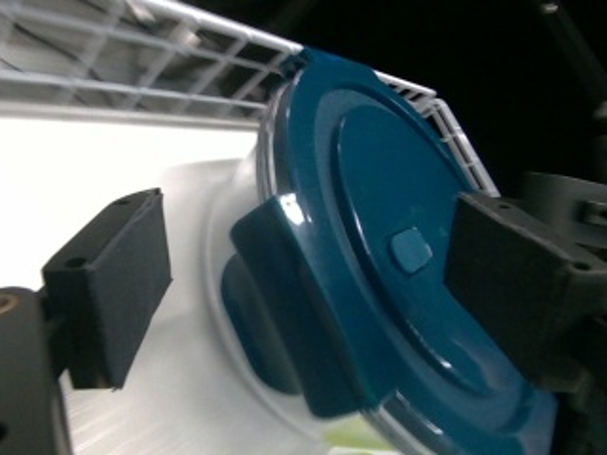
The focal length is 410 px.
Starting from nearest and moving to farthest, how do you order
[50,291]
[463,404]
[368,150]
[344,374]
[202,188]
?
[50,291], [344,374], [463,404], [368,150], [202,188]

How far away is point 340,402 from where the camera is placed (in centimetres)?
9.1

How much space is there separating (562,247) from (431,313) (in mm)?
38

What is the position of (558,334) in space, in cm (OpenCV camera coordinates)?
(4.7, 2.0, 7.8)

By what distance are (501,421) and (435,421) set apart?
0.03 m

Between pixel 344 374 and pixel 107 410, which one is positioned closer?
pixel 344 374

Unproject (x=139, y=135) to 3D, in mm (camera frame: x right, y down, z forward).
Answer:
(-67, -37, 163)

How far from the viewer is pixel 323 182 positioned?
0.371 ft

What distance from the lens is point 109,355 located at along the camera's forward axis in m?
0.07

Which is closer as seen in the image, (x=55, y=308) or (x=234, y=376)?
(x=55, y=308)

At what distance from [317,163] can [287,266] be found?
35 mm

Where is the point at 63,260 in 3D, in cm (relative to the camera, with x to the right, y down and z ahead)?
(-4.2, 0.6, 7.0)

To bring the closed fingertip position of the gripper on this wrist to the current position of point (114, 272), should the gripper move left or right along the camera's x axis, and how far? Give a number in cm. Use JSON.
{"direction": "left", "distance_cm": 3.4}

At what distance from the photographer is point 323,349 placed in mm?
92

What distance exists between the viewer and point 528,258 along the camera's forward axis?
0.271ft

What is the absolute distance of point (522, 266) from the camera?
84 mm

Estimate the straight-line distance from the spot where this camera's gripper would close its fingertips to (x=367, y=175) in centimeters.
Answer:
3.3

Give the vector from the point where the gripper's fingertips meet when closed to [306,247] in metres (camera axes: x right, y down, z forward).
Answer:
(0.002, 0.009, -0.014)

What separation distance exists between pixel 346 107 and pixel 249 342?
0.09 meters

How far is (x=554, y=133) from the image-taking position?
118.0 centimetres

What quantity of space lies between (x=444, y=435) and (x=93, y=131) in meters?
0.15

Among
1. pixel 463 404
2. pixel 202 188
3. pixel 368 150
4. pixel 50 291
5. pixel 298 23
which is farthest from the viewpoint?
pixel 298 23

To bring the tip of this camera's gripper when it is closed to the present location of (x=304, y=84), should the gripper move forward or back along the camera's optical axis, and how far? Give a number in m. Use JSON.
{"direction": "forward", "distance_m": 0.022}

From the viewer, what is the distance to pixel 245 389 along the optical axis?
5.77 inches

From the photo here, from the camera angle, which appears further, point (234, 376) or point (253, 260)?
point (234, 376)

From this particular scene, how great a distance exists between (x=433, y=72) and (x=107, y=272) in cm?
140.7

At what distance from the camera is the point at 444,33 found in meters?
1.27
